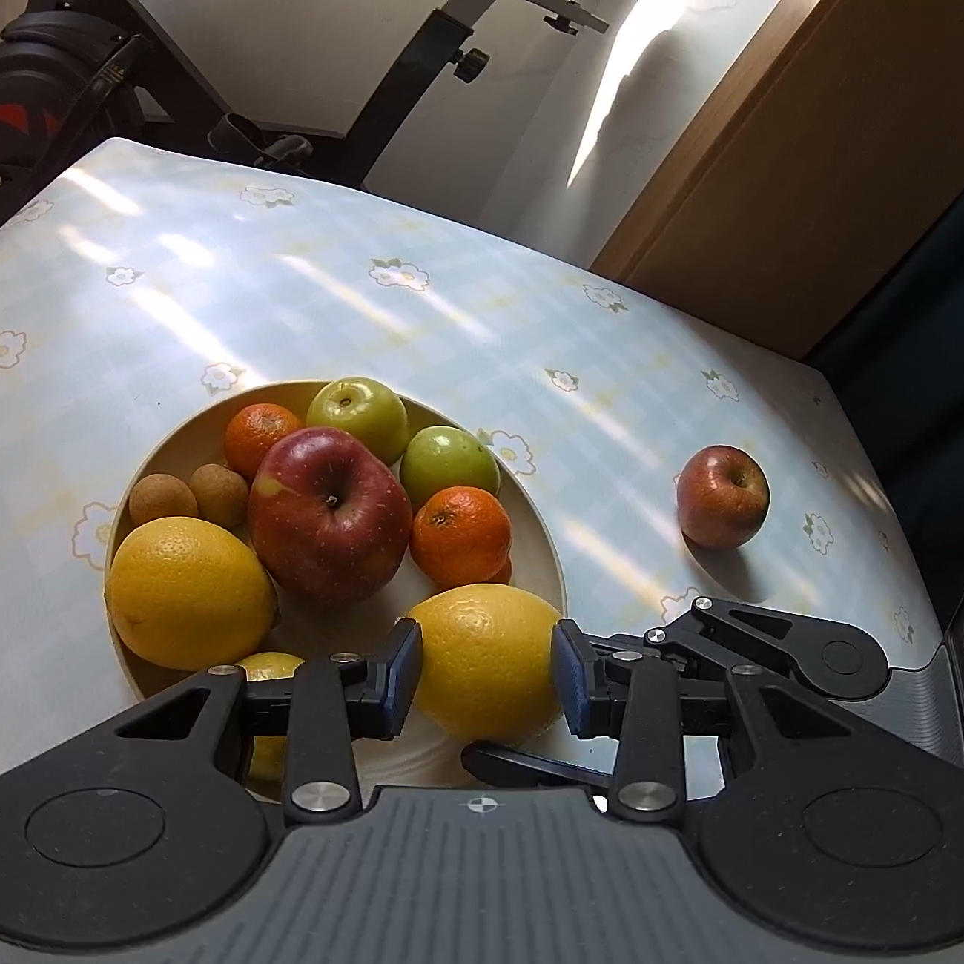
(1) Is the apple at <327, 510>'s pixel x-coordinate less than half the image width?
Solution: Yes.
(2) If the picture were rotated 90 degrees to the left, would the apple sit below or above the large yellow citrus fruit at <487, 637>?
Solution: Below.
